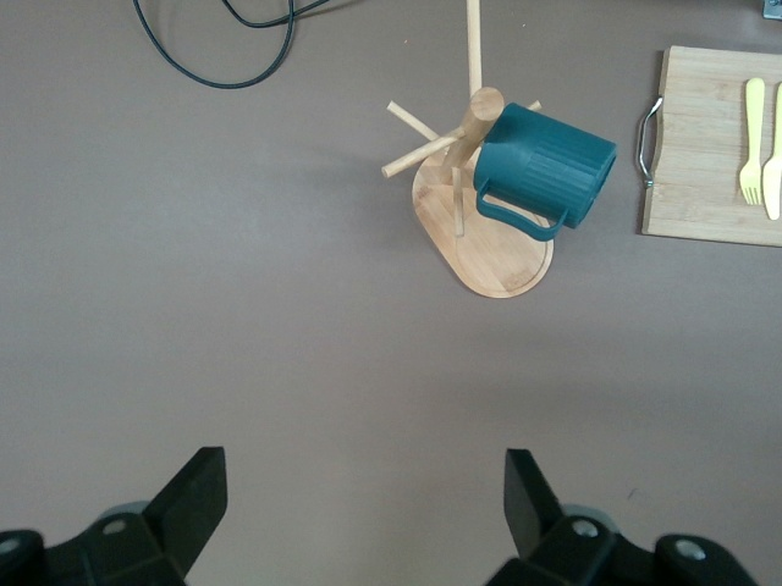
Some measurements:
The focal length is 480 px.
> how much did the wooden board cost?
Can't tell from the photo.
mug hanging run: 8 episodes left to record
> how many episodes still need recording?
8 episodes
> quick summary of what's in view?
A gray surface with a teal mug on a wooden rack, a cutting board holding a yellow fork and another yellow utensil, a dark cable, and black gripper fingers at the bottom.
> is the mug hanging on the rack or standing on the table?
It's hanging on the rack, tilted on its side.
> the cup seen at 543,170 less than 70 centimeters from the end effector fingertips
yes
